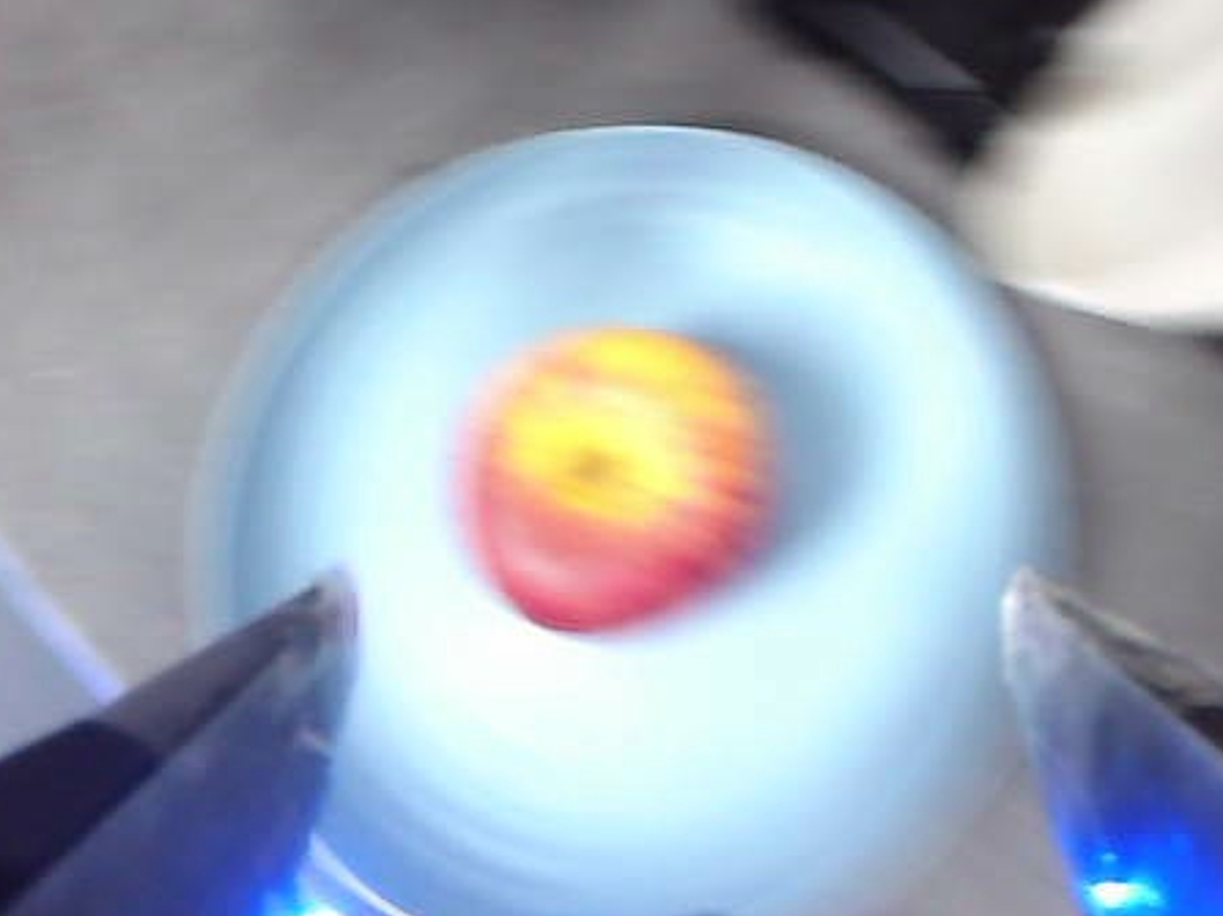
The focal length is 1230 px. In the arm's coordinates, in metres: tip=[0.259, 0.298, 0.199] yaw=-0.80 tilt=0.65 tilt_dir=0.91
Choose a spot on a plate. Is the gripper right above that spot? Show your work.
Plate: at (887, 623)
Spot straight below the gripper: (763, 692)
Gap right in the image ≈ 0.030 m
Gap up in the image ≈ 0.017 m
Image right, in the arm's axes = (cos(yaw), sin(yaw)) = (cos(-0.80), sin(-0.80)) = (0.697, -0.717)
Image up, in the arm's axes = (-sin(yaw), cos(yaw)) = (0.717, 0.697)
Move = gap right * image right + gap up * image up = 0.030 * (0.697, -0.717) + 0.017 * (0.717, 0.697) = (0.033, -0.010) m
New position = tip + move = (0.259, 0.298) + (0.033, -0.010) = (0.292, 0.288) m
Distance to move = sqrt(0.033^2 + (-0.010)^2) = 0.034 m
Lined up (within 0.02 m)? 0.034 >= 0.02, so no
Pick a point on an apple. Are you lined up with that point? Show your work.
Apple: at (615, 470)
Spot straight below the gripper: (763, 692)
Gap right in the image ≈ -0.028 m
Gap up in the image ≈ 0.043 m
Image right, in the arm's axes = (cos(yaw), sin(yaw)) = (cos(-0.80), sin(-0.80)) = (0.697, -0.717)
Image up, in the arm's axes = (-sin(yaw), cos(yaw)) = (0.717, 0.697)
Move = gap right * image right + gap up * image up = -0.028 * (0.697, -0.717) + 0.043 * (0.717, 0.697) = (0.011, 0.050) m
New position = tip + move = (0.259, 0.298) + (0.011, 0.050) = (0.270, 0.348) m
Distance to move = sqrt(0.011^2 + 0.050^2) = 0.051 m
Lined up (within 0.02 m)? 0.051 >= 0.02, so no
